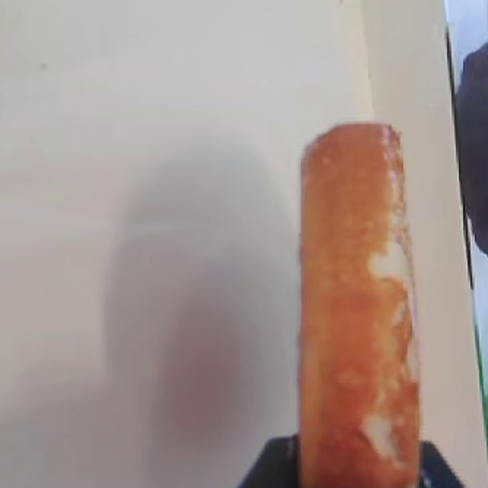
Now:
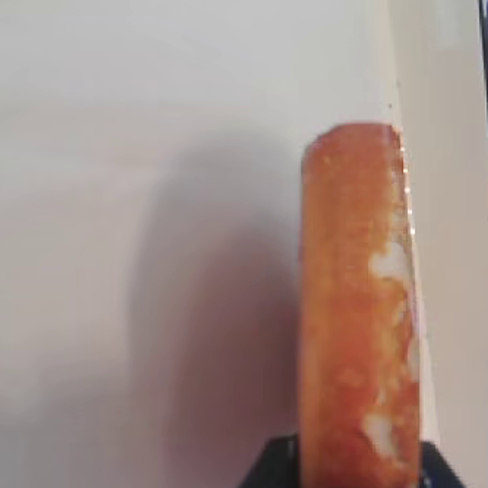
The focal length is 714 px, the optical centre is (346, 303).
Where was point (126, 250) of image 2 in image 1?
[122, 295]
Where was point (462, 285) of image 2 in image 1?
[437, 330]
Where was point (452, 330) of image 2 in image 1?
[428, 372]
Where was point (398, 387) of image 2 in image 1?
moved
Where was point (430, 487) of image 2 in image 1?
on the gripper
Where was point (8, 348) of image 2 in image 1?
[13, 382]
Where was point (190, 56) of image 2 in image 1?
[185, 124]
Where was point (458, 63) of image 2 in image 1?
[431, 128]
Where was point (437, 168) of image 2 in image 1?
[413, 222]
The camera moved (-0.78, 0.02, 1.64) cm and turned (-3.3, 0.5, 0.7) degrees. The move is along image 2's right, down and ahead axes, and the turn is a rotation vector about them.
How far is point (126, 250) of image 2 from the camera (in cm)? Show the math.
Same point in image 1: (122, 295)
Lens distortion: small
Without the rotation = (122, 295) rotated by (3.3, -0.5, -0.7) degrees = (114, 257)
Shift in x = 114 - 126 = -12 px
Pixels from centre = 114 - 346 = -232 px
Depth = (focal length · move right - pixels from centre · move ahead) / shift = (714 · (-0.78) - (-232) · 1.64) / (-12) = (-556.92 - (-380.48)) / (-12) = -176.44 / (-12) = 14.7 cm
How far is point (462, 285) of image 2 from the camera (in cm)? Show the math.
Same point in image 1: (437, 330)
Lens distortion: small
Without the rotation = (437, 330) rotated by (3.3, -0.5, -0.7) degrees = (431, 288)
Shift in x = 431 - 462 = -31 px
Pixels from centre = 431 - 346 = 85 px
Depth = (focal length · move right - pixels from centre · move ahead) / shift = (714 · (-0.78) - 85 · 1.64) / (-31) = (-556.92 - 139.4) / (-31) = -696.32 / (-31) = 22.5 cm
